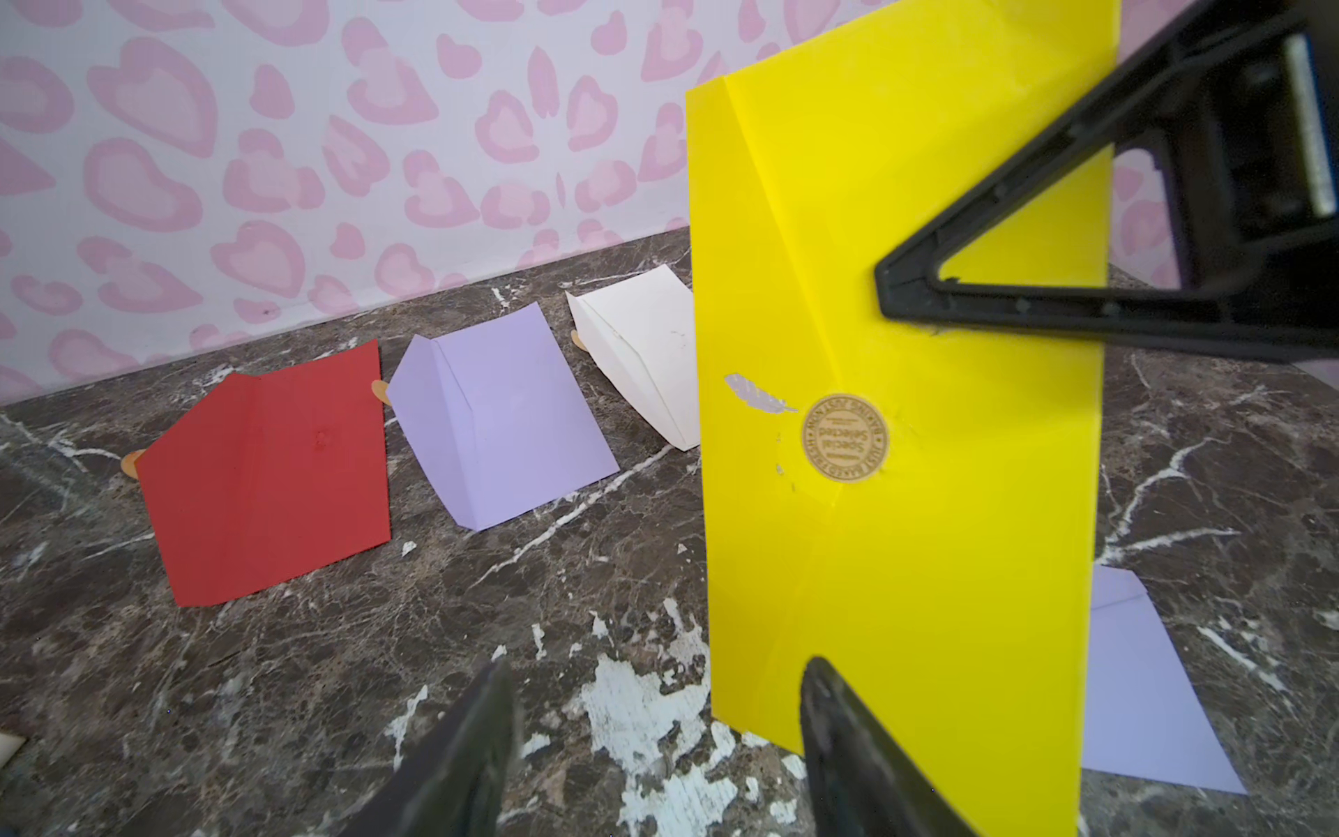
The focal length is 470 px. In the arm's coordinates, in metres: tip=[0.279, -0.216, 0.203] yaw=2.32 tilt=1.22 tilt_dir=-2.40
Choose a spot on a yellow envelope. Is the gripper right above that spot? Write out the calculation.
Yellow envelope: at (904, 507)
Spot straight below the gripper: (647, 804)
Error right in the picture ≈ 0.074 m
Error up in the picture ≈ 0.047 m
Picture right, in the arm's axes = (cos(yaw), sin(yaw)) = (cos(2.32), sin(2.32)) = (-0.681, 0.732)
Picture up, in the arm's axes = (-sin(yaw), cos(yaw)) = (-0.732, -0.681)
Move = error right × picture right + error up × picture up = 0.074 × (-0.681, 0.732) + 0.047 × (-0.732, -0.681) = (-0.085, 0.022) m
New position = tip + move = (0.279, -0.216) + (-0.085, 0.022) = (0.194, -0.194) m
Distance to move = √((-0.085)² + 0.022²) = 0.088 m
Lined up (within 0.02 m)? 0.088 ≥ 0.02, so no
